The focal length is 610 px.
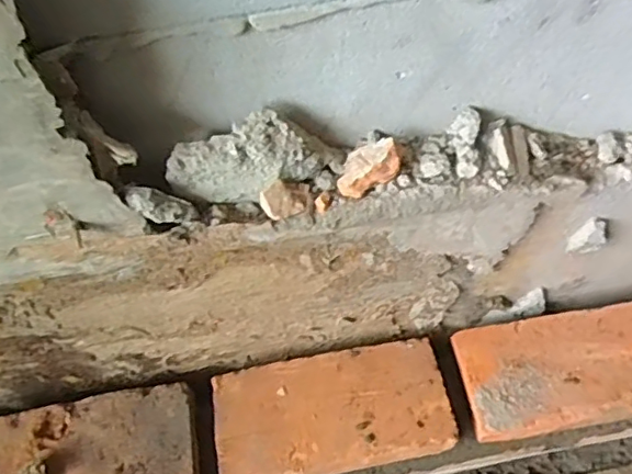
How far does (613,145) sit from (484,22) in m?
0.15

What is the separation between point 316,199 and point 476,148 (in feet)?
0.37

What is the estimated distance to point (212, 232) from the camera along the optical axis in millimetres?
379

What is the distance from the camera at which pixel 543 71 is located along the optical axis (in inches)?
15.04

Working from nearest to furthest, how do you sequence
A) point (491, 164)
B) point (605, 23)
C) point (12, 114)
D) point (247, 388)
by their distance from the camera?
point (12, 114) < point (605, 23) < point (491, 164) < point (247, 388)

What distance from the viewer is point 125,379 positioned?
0.54m

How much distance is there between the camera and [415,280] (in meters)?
0.48

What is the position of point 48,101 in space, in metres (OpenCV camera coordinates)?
(-0.123, -0.063, 0.285)

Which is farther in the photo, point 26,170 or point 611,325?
point 611,325

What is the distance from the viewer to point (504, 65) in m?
0.37

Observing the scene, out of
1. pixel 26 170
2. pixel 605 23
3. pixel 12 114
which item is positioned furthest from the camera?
pixel 605 23

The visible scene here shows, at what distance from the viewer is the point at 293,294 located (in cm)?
48.2

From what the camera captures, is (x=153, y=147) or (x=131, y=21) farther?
(x=153, y=147)

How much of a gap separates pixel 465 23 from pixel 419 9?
31 millimetres

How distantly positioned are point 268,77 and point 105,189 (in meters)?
0.11

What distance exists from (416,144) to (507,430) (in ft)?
0.80

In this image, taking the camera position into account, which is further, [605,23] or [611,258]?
[611,258]

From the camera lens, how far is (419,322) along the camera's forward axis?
54.5 cm

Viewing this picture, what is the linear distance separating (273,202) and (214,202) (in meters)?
0.04

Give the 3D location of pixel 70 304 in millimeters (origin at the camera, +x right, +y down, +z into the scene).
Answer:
(-176, 48, 442)

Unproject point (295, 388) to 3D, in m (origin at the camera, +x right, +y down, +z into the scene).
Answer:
(-0.017, 0.126, 0.507)

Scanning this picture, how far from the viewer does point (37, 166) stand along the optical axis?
313mm

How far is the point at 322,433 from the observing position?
1.591 ft
